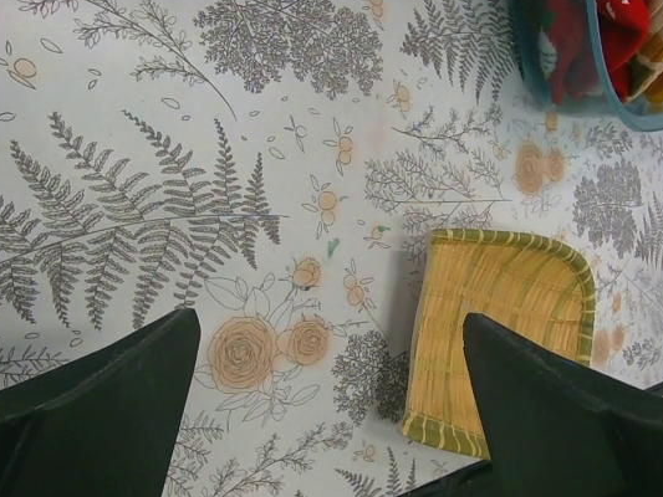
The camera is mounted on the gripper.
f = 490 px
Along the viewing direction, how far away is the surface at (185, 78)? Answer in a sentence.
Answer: The surface at (185, 78) appears at a camera distance of 23.5cm.
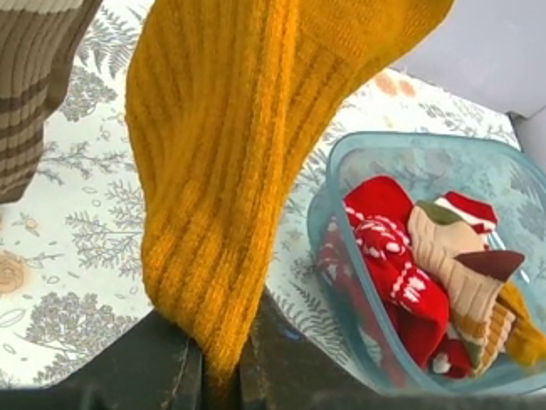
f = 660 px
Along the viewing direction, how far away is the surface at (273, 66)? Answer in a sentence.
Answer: The surface at (273, 66) appears at a camera distance of 9.8cm.
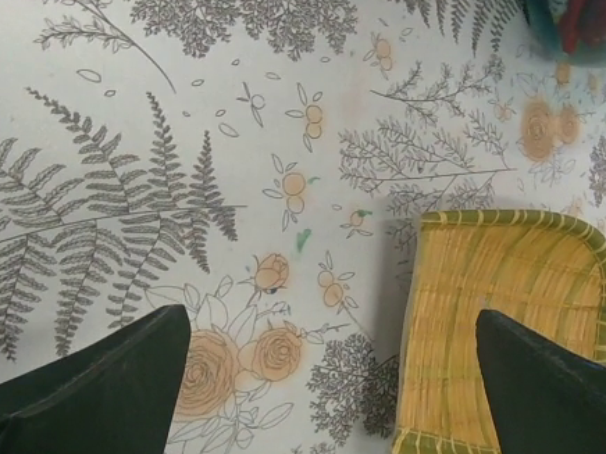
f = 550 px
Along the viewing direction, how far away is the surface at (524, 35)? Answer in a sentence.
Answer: The surface at (524, 35) appears at a camera distance of 37.0cm.
